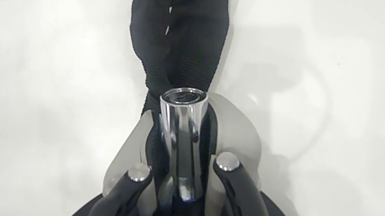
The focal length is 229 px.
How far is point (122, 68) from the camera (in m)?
0.16
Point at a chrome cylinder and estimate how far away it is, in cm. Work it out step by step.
Position in the image: (180, 110)
Edges: (180, 200), (184, 87)
Apparent span = √((184 − 180)² + (200 − 87)²) = 113 px
Actual span ≈ 5.4 cm
Distance from the camera = focal length × actual span / apparent span = 229 × 5.4 / 113 = 10.9 cm
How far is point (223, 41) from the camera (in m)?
0.13
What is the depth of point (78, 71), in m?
0.17
